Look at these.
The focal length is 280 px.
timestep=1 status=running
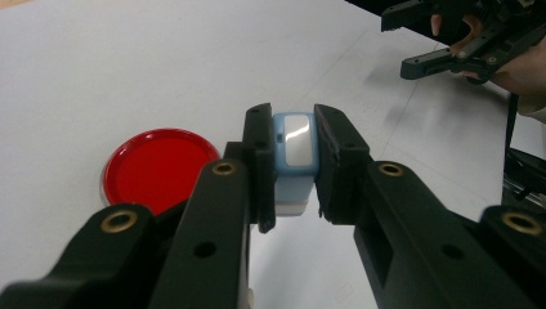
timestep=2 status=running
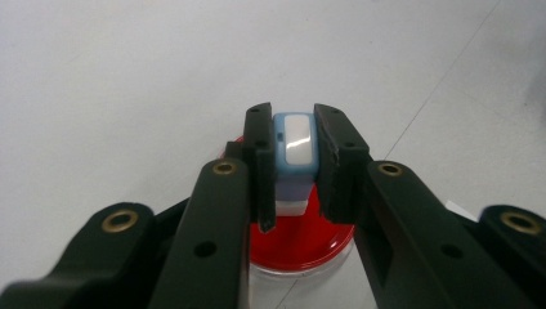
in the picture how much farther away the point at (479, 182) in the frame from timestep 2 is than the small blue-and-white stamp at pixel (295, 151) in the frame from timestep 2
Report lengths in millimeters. 69
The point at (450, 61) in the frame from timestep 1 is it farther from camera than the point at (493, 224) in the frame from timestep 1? yes
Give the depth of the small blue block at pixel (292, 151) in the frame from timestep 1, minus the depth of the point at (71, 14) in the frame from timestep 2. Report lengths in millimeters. -95
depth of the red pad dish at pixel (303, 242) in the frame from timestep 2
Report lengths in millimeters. 128
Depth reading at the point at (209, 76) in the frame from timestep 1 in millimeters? 272
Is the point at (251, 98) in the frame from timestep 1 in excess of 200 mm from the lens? yes
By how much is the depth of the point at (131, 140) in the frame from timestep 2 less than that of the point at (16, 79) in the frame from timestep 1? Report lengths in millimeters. 71
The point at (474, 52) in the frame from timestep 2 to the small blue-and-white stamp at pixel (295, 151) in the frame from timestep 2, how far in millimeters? 218
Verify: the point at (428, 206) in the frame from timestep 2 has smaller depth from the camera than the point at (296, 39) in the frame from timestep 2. yes
